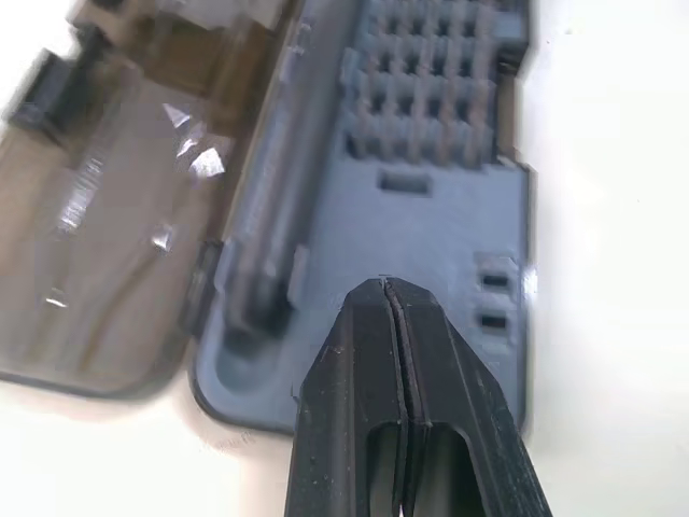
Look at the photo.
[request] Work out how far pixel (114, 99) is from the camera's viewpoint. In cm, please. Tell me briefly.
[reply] Somewhere near 15.9cm.
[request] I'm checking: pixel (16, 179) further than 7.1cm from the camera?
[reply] Yes.
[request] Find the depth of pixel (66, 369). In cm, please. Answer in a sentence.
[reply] It's about 12.1cm away.
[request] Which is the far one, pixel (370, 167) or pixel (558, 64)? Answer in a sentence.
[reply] It would be pixel (558, 64).
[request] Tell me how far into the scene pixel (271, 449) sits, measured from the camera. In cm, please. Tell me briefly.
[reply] Roughly 10.6cm from the viewpoint.
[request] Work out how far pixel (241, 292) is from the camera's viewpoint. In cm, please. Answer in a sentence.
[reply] I'd estimate 10.1cm.
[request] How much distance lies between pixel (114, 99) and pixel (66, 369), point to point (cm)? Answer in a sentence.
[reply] I get 10.0cm.
